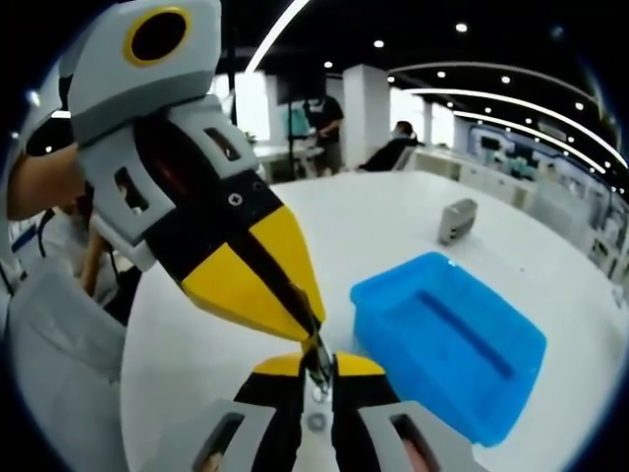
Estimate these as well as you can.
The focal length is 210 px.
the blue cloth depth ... not in frame
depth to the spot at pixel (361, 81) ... 275.7 centimeters
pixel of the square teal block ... not in frame
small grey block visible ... Y
